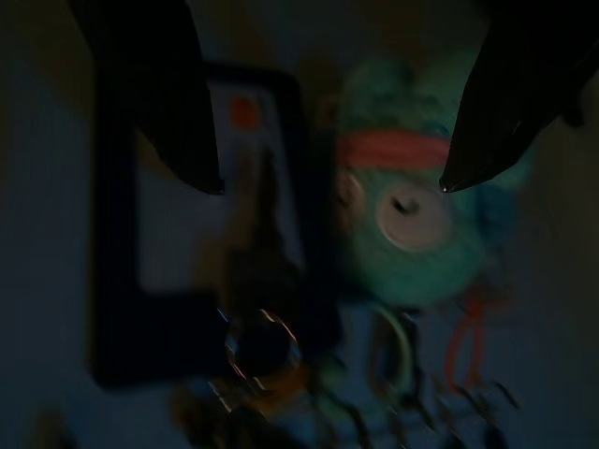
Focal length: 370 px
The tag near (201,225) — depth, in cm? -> 12.1 cm
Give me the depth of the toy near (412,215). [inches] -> 5.6 in
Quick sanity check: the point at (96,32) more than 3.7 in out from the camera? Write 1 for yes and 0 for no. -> 0
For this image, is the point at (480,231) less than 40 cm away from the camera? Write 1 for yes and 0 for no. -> 1
